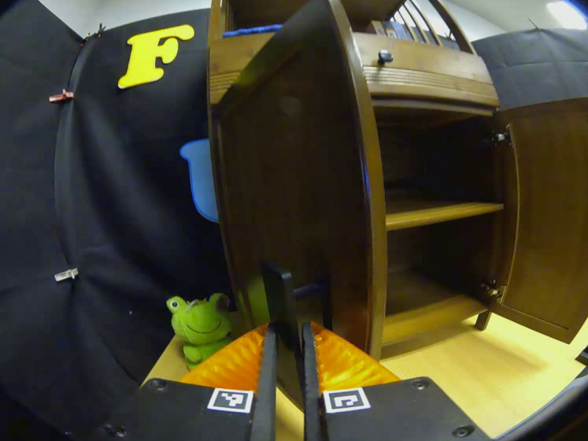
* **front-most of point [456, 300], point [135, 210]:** point [456, 300]
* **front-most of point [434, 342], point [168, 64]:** point [434, 342]
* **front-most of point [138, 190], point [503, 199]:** point [503, 199]
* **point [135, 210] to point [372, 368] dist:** 33.3 inches
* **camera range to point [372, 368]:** 3.3 inches
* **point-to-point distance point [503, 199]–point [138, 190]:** 39.1 inches
